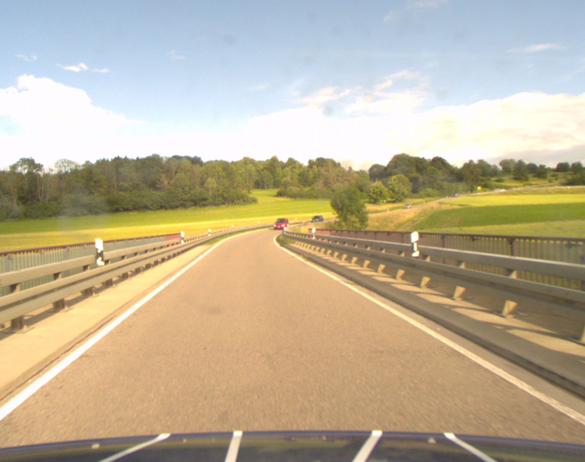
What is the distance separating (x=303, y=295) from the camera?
9.52m

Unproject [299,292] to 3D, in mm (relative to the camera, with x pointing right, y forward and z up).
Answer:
(96, 9787, -1453)

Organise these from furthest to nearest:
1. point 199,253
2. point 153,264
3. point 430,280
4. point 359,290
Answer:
1. point 199,253
2. point 153,264
3. point 359,290
4. point 430,280

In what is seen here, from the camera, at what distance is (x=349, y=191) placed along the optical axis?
198 feet

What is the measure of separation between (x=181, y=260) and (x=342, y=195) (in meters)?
44.7

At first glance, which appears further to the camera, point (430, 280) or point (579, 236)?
point (579, 236)

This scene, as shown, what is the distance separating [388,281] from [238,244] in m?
22.4

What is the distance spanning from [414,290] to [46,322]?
7.18 m

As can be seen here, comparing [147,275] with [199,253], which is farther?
[199,253]

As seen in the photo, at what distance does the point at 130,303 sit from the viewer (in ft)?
26.3

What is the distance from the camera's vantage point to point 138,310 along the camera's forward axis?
304 inches

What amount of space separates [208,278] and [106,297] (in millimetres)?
4146

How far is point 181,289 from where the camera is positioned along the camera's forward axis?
33.7 feet

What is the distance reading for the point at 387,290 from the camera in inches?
372

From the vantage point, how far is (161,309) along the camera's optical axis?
25.7 ft

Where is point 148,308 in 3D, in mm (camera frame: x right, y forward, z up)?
(-2913, 7939, -1557)

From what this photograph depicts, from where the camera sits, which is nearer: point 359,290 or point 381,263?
point 359,290

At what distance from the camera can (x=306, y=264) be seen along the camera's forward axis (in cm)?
1707

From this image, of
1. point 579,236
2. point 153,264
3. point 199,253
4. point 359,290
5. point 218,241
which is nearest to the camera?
point 359,290

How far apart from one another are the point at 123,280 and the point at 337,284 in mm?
5654

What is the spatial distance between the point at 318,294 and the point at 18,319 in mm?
6145

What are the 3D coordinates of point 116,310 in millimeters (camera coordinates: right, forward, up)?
(-3270, 7282, -1483)

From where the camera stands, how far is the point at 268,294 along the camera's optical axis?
31.3 feet
